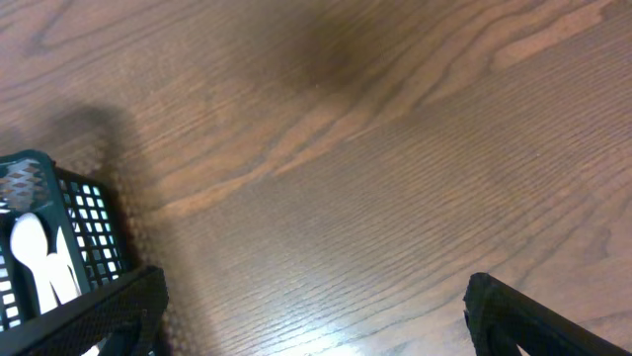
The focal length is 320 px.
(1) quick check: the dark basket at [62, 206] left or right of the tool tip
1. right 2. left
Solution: 2.
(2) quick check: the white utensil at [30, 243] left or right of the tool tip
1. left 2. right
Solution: 1.
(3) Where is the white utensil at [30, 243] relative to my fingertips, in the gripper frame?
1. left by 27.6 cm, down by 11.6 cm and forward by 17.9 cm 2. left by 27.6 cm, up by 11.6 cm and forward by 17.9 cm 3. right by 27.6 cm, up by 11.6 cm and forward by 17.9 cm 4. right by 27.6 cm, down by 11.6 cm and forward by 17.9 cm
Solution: 1.
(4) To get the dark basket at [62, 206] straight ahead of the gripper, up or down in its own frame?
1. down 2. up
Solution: 1.
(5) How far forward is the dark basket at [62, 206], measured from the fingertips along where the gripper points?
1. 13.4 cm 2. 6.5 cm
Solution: 1.
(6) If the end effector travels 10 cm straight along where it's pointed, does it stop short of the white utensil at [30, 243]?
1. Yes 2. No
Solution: 1.
